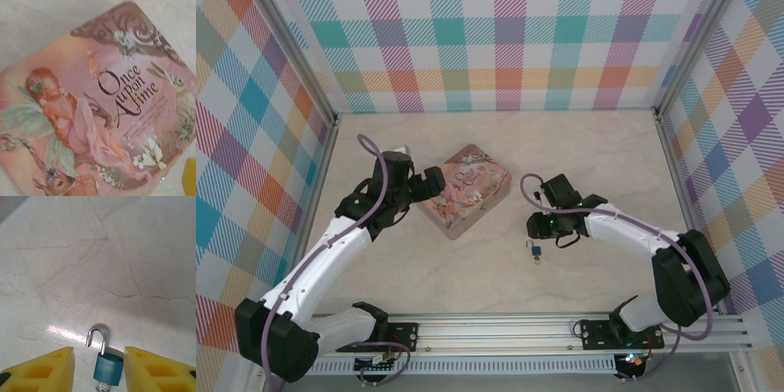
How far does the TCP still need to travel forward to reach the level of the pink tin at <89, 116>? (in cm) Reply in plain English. Roughly 12.9 cm.
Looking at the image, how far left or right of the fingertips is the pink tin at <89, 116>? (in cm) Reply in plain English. Approximately 2.1 cm to the right.
